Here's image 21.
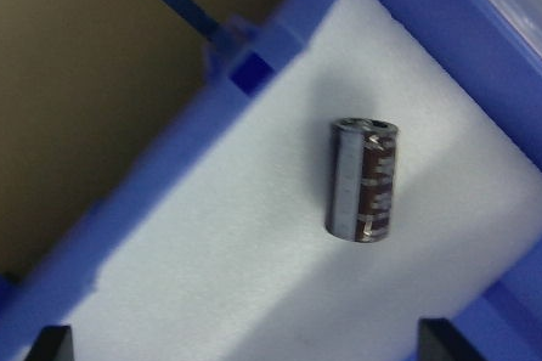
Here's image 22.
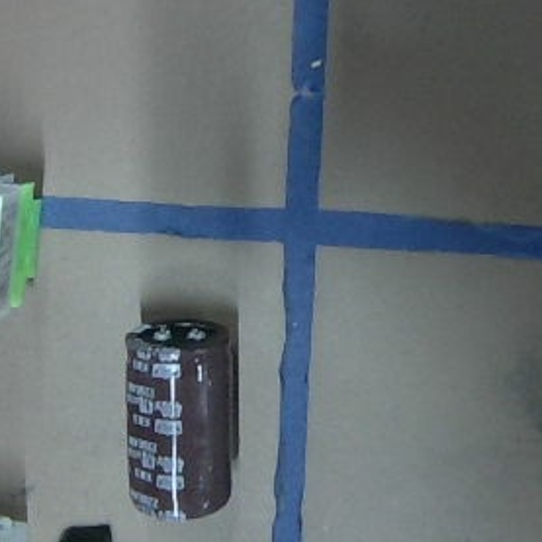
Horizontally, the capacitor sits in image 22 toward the left.
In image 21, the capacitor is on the right.
